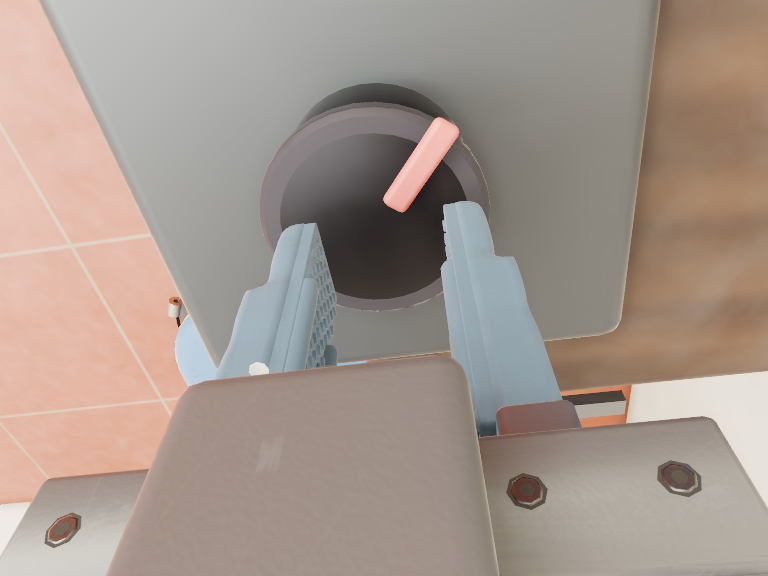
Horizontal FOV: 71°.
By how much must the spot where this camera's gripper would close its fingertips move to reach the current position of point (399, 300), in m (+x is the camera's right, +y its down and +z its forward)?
(0.005, 0.014, 0.032)

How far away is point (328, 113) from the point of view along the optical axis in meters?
0.154

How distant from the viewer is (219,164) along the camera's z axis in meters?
0.201

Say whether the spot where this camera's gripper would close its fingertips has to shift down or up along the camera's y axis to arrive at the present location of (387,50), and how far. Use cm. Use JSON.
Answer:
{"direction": "up", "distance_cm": 6.8}

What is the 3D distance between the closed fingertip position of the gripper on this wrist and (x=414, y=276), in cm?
2.5

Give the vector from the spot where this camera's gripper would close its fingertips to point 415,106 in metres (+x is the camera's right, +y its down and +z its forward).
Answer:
(0.009, -0.047, 0.011)

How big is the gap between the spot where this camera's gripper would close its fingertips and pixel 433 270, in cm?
2.8

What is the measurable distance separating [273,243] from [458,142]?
2.64 inches

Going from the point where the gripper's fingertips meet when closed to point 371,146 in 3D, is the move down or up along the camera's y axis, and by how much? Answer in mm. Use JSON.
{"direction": "up", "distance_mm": 31}

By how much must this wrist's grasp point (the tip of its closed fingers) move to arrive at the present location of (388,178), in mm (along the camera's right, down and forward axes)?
(1, -22, 1)

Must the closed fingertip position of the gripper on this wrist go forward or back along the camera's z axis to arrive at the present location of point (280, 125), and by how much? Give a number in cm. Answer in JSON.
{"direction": "forward", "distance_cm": 3.4}

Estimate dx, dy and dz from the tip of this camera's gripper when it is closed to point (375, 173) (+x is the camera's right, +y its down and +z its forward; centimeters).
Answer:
(-0.3, -2.4, 0.0)

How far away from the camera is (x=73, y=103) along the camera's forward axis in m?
0.998

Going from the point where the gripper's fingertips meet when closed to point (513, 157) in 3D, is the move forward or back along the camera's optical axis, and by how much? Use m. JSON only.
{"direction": "forward", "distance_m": 0.040}

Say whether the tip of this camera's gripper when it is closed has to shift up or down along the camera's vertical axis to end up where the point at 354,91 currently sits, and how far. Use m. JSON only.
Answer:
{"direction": "up", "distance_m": 0.054}

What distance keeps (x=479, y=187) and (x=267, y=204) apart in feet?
0.215

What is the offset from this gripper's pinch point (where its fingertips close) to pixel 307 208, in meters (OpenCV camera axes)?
(-0.024, -0.014, 0.008)

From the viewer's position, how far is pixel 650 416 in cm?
130.7

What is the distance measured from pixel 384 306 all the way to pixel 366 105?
0.230 ft

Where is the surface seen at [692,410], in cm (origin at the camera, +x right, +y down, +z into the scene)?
(61.1, 24.3, 107.0)
